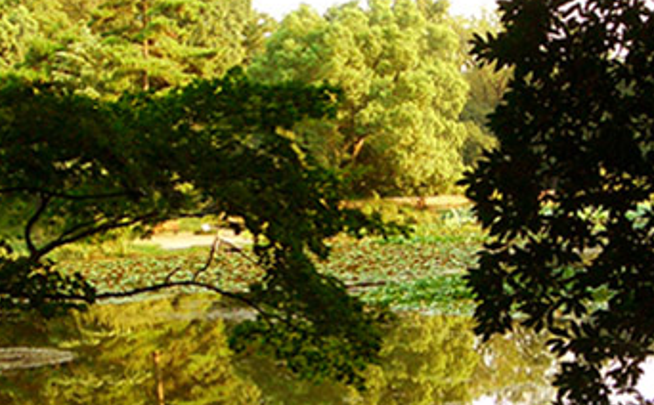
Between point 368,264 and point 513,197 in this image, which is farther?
point 368,264

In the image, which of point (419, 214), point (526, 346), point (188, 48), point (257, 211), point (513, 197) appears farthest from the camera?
point (419, 214)

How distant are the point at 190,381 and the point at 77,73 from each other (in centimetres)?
1566

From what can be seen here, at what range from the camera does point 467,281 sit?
4281mm

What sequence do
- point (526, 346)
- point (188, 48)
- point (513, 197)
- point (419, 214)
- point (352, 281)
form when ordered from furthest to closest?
point (419, 214), point (188, 48), point (352, 281), point (526, 346), point (513, 197)

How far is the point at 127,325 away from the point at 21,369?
3010mm

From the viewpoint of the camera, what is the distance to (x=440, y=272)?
60.0 ft

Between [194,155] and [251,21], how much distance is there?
107 feet

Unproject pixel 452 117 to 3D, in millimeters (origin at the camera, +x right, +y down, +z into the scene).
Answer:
(3704, -2523, 33033)

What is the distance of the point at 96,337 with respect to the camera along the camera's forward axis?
14237 mm

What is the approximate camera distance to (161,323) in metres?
14.9

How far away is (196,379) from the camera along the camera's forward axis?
38.2 ft

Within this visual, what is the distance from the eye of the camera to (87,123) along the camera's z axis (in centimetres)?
475

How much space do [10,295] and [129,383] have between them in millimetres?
6536

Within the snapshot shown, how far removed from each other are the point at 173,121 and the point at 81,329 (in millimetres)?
10234

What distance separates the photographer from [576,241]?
437cm

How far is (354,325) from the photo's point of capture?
525 cm

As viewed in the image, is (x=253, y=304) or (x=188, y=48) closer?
(x=253, y=304)

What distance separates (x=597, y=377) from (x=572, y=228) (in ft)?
1.89

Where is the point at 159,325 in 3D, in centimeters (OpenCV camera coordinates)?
(-223, 164, 1479)

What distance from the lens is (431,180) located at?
103 feet

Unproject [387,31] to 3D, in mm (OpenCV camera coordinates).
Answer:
(1583, -4508, 29265)

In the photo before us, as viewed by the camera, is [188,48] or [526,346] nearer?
[526,346]
